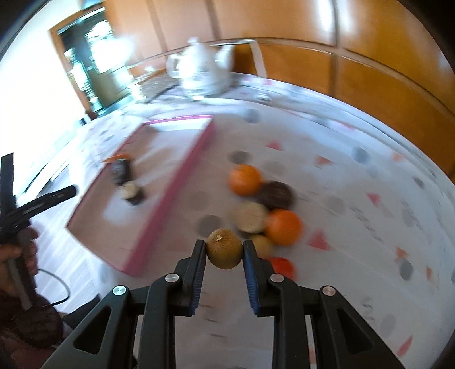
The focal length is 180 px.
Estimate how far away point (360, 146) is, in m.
0.228
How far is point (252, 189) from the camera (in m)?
0.204
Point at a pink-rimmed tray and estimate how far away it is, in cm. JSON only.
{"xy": [171, 193], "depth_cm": 22.4}
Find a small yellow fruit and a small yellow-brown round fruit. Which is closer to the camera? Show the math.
Small yellow fruit: at (264, 243), depth: about 16.4 cm
Small yellow-brown round fruit: at (224, 251), depth: about 9.9 cm
Compare the depths: 9.9 < 16.4
Closer: small yellow-brown round fruit
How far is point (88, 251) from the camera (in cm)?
22.8
